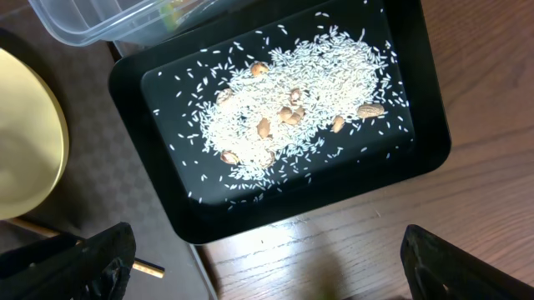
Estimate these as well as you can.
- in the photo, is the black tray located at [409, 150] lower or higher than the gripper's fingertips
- higher
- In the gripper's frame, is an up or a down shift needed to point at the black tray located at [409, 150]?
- down
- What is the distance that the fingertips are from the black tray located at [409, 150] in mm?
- 244 mm
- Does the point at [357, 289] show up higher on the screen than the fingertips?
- no
